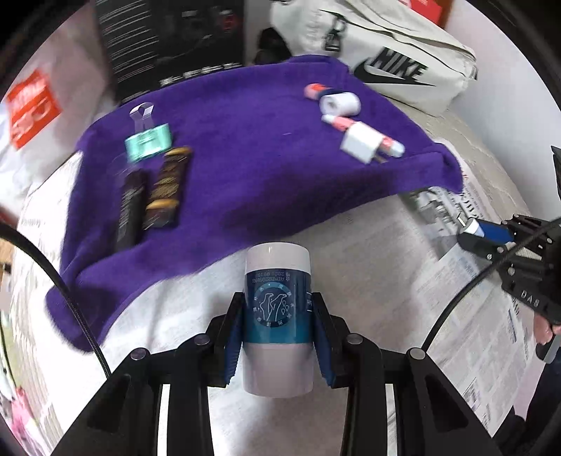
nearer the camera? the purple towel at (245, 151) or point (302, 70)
The purple towel at (245, 151) is closer.

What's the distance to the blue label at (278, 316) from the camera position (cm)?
The camera is 9.0 centimeters from the blue label at (278, 316).

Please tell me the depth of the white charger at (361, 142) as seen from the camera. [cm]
Somewhere near 15.6 centimeters.

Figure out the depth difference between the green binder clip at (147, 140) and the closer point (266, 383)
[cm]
7.9 centimeters farther.

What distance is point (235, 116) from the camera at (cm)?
Estimated at 19.3 centimeters.

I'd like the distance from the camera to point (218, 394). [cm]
Depth: 9.9 centimeters.

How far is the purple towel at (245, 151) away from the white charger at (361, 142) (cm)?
Around 9.8 centimeters, point to point.

